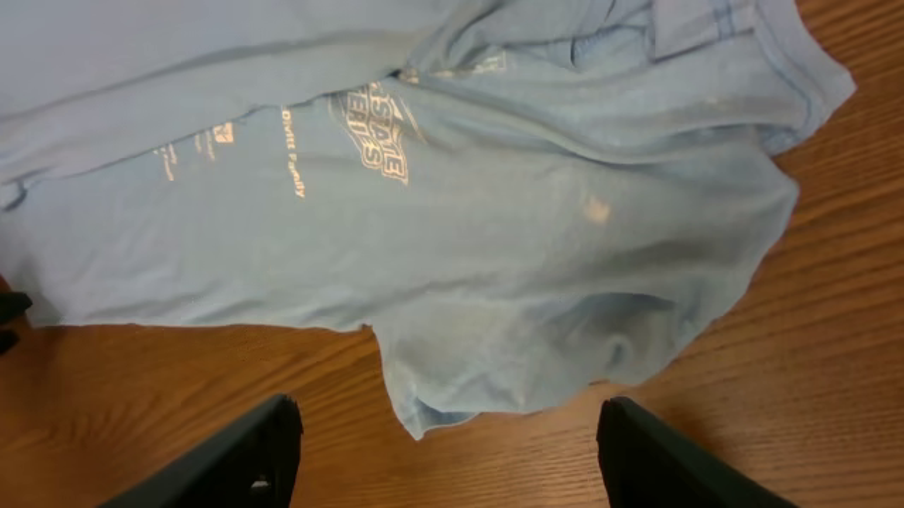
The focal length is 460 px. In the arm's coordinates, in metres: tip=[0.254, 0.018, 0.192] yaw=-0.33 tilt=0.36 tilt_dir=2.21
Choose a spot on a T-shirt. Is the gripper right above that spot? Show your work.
T-shirt: pixel (519, 206)
Spot straight below the gripper: (546, 238)
Offset right in the picture ~ -0.018 m
Offset up in the picture ~ 0.018 m
Picture right, in the arm's axes = (cos(yaw), sin(yaw)) = (cos(-0.33), sin(-0.33)) = (0.946, -0.324)
Picture up, in the arm's axes = (-sin(yaw), cos(yaw)) = (0.324, 0.946)
Move = offset right * picture right + offset up * picture up = -0.018 * (0.946, -0.324) + 0.018 * (0.324, 0.946) = (-0.011, 0.023) m
Goal = tip + move = (0.254, 0.018) + (-0.011, 0.023) = (0.243, 0.041) m
Length of the move = sqrt((-0.011)**2 + 0.023**2) = 0.025 m
Lined up (within 0.02 m)? 0.025 >= 0.02, so no
